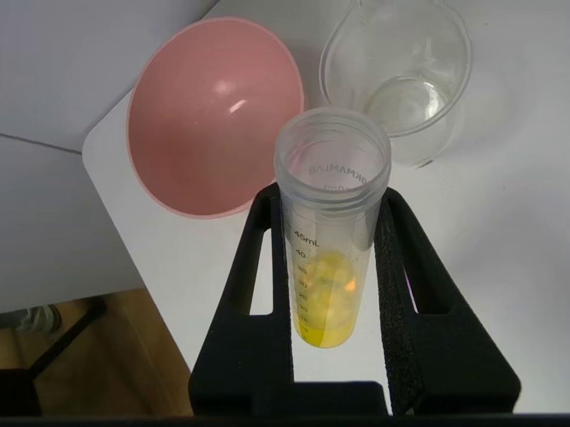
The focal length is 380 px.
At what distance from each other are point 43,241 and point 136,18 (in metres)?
0.38

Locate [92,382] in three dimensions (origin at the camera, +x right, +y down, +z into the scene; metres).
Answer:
(-0.710, 0.628, 1.434)

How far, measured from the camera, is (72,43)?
326 mm

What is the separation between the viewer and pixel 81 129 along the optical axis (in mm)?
415

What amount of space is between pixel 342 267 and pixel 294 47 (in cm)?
27.7

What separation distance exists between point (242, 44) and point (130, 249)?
9.33 inches

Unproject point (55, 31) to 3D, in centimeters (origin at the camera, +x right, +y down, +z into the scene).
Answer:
(-18.4, -14.6, 30.9)

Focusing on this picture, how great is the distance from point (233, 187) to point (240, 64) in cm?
10.3

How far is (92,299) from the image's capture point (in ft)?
4.70

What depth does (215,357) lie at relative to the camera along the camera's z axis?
0.07 m

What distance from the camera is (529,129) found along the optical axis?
274 mm

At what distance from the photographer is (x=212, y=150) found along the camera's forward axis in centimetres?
35.0

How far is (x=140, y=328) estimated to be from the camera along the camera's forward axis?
1.36 metres

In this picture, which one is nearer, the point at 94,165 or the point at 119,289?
the point at 94,165

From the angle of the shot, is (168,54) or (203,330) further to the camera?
(203,330)

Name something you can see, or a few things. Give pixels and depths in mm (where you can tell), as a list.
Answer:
- pink bowl (211, 115): 349 mm
- beaker (399, 83)

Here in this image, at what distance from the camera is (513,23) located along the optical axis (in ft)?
0.92

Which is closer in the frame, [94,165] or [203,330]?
[203,330]
